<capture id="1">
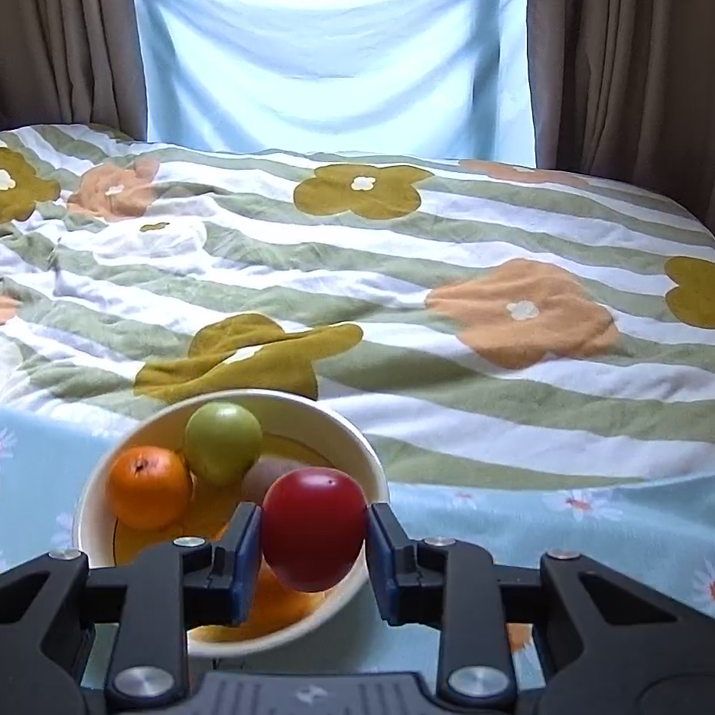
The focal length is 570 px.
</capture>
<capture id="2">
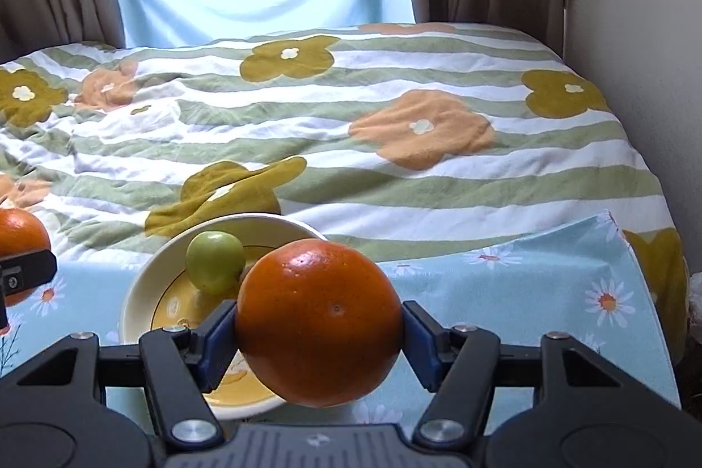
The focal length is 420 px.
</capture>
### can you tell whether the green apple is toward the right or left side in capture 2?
left

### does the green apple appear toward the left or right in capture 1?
left

